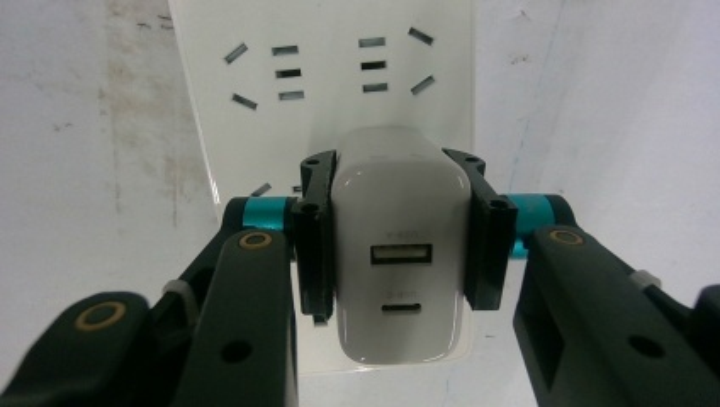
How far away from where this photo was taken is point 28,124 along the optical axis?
5.52 inches

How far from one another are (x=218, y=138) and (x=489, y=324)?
14.5 cm

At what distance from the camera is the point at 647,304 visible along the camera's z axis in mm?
50

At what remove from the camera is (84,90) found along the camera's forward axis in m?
0.137

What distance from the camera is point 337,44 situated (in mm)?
107

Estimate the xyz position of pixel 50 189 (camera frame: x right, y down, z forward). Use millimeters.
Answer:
(-126, -6, 149)

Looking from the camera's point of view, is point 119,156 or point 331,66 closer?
point 331,66

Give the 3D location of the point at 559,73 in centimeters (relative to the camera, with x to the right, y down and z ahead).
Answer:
(7.6, -4.9, 13.9)

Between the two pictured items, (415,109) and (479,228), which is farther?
(415,109)

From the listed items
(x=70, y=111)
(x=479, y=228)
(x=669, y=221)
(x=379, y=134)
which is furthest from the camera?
(x=669, y=221)

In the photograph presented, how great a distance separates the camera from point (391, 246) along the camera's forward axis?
7.1 cm

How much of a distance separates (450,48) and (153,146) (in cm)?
11.6

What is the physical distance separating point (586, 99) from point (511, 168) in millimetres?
38

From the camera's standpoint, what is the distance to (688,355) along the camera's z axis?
4.3 cm

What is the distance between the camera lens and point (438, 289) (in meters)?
0.074

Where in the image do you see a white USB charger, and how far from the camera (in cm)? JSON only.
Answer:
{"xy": [396, 255], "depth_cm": 7.1}

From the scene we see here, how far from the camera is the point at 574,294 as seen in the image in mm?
53

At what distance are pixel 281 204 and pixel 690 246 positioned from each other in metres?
0.189
